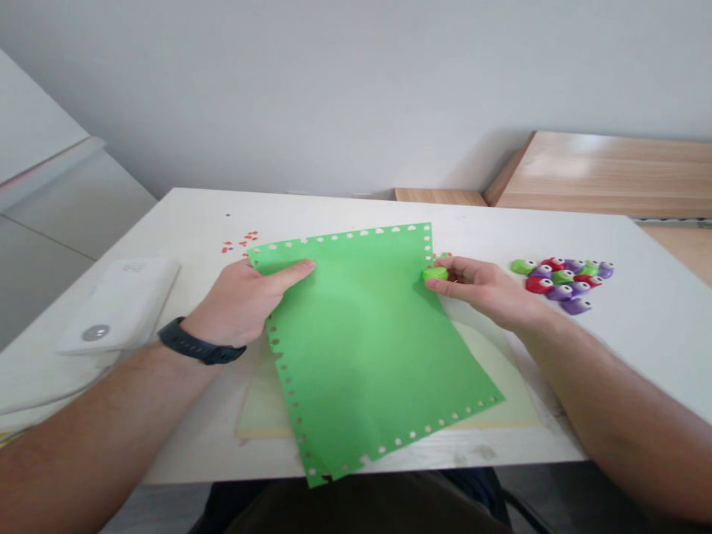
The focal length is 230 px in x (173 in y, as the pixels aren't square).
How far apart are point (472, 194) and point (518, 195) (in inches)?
16.46

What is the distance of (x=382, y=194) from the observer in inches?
38.94

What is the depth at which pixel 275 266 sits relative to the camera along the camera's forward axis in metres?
0.259

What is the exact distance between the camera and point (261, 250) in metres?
0.249

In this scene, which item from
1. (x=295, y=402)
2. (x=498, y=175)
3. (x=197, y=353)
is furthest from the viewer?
(x=498, y=175)

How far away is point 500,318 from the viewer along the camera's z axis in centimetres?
22.4

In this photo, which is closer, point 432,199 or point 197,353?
point 197,353

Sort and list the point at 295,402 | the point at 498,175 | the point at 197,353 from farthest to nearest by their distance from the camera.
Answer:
the point at 498,175
the point at 295,402
the point at 197,353

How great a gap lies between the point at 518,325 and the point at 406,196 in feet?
2.889

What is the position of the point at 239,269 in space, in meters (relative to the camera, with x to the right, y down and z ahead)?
(-0.110, 0.003, 0.235)

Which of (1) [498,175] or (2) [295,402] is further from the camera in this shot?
(1) [498,175]

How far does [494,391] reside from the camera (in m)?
0.247

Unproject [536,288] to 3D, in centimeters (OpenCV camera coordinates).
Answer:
(27.6, 4.4, 32.5)

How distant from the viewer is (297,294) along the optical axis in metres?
0.265

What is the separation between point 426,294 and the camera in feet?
0.988

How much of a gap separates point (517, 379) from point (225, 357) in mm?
311

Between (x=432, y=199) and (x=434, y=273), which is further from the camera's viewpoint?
(x=432, y=199)

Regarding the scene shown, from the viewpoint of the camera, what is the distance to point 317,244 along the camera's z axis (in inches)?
10.47

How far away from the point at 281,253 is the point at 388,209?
0.942 ft

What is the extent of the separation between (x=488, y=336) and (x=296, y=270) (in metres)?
0.264

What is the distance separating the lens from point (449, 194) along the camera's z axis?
3.227 ft

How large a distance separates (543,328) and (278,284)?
26.0 centimetres

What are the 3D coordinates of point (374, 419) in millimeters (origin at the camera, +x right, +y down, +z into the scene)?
(20, 200, 233)
